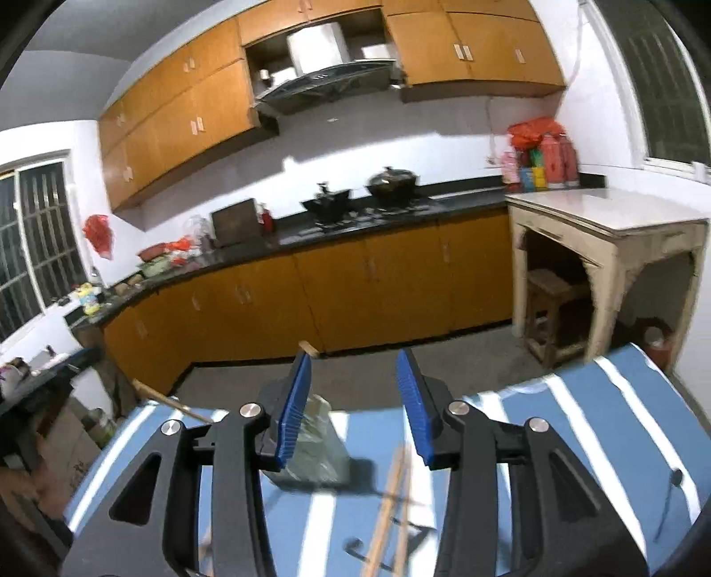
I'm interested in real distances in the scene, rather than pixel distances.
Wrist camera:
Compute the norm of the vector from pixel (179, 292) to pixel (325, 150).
Just about 138.7 cm.
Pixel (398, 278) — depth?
Close to 142.0 cm.
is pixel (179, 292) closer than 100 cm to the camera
no
